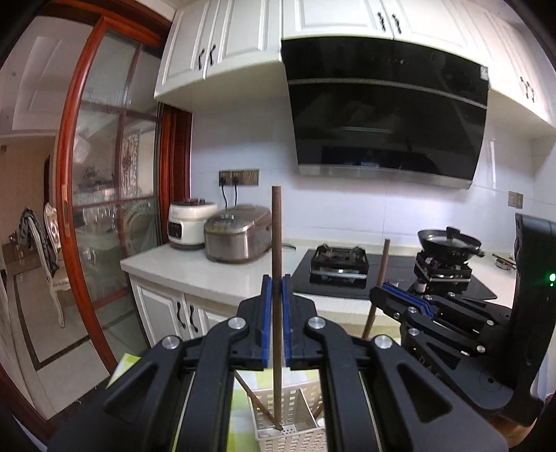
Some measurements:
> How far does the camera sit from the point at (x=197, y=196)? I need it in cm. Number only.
129.0
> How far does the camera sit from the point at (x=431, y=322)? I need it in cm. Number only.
10.3
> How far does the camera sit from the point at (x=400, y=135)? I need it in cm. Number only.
72.2
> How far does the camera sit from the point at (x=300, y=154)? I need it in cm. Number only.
92.1
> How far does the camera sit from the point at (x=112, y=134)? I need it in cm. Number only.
79.0
